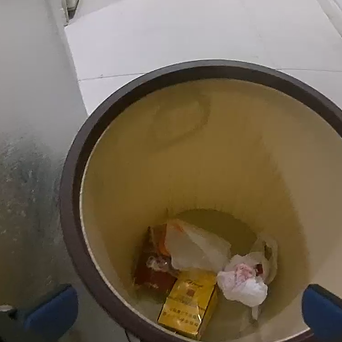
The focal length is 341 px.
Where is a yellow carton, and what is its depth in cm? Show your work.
Location: (188, 304)
Opposite edges: (169, 293), (208, 307)
Size in the image = √((208 - 169)² + (307 - 293)²) = 41 px
True size ≈ 5.3 cm
Depth = focal length · true size / size in the image = 341 · 5.3 / 41 = 44.1 cm
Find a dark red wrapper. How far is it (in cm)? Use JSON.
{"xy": [152, 272], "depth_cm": 44.2}
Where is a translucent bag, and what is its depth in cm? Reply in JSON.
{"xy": [197, 243], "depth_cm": 41.8}
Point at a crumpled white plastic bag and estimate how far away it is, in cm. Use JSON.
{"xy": [243, 279], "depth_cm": 36.1}
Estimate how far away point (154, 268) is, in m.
0.444
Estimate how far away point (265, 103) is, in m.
0.306
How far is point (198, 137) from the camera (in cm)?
35.6
